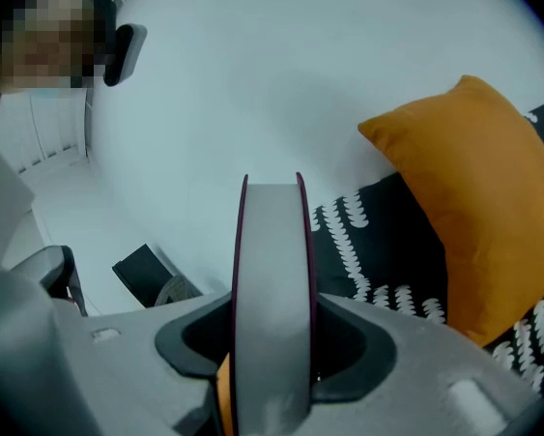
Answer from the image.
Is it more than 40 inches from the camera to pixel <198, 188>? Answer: no
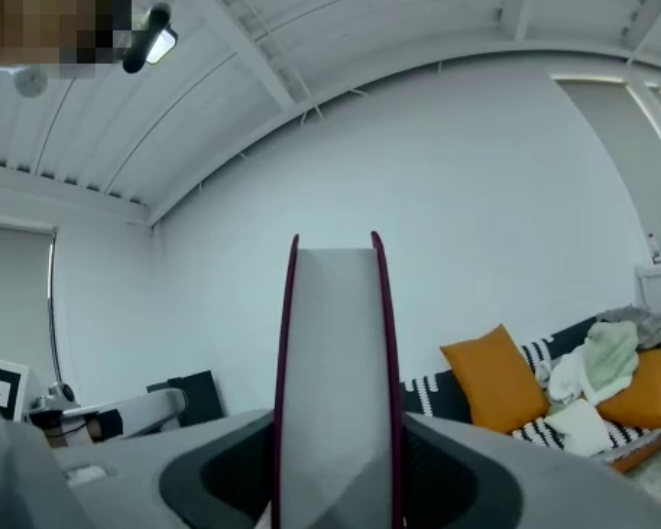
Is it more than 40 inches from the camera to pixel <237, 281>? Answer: yes
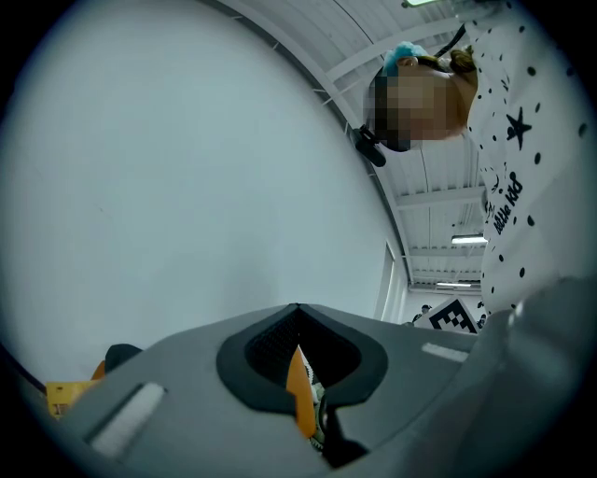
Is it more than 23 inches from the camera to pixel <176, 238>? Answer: no
